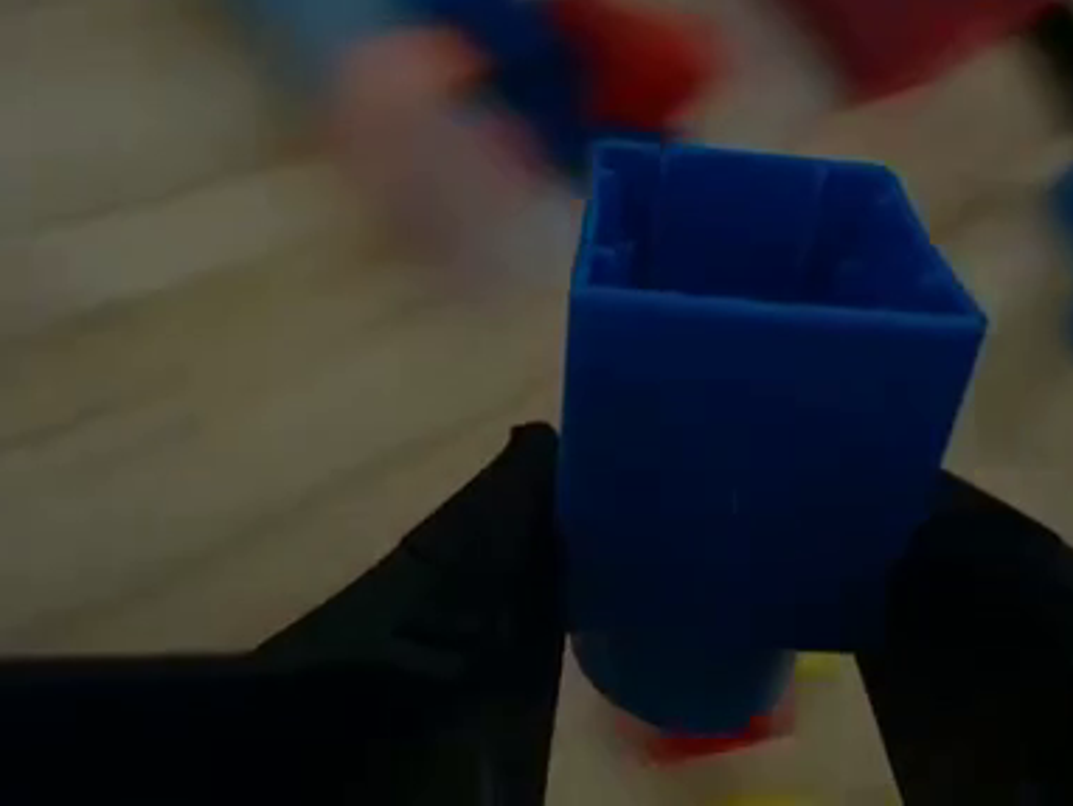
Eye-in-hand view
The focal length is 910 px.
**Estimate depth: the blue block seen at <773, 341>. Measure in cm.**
It's roughly 7.0 cm from the lens.

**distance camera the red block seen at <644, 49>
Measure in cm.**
The camera is 27.4 cm from the red block seen at <644, 49>.

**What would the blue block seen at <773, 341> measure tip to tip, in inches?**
It's 1.9 in long.

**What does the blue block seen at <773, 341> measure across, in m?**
It's about 0.031 m across.

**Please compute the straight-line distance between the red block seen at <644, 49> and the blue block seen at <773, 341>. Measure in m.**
About 0.220 m, straight-line.

